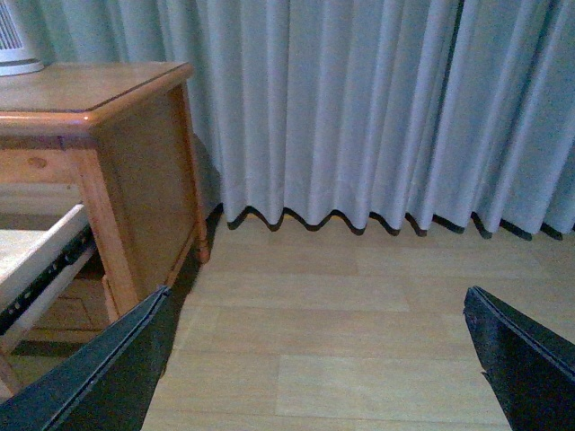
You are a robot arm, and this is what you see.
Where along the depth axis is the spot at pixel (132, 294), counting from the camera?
0.512 meters

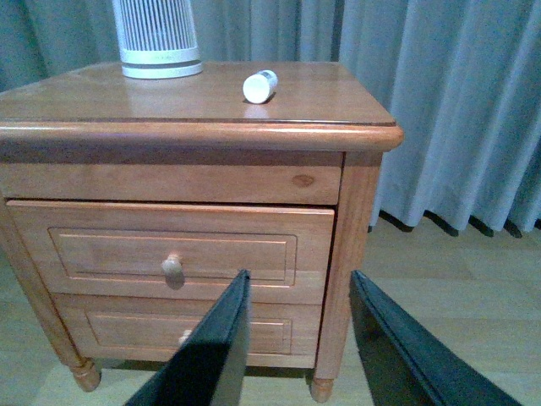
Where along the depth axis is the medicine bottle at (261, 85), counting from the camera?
0.358 meters

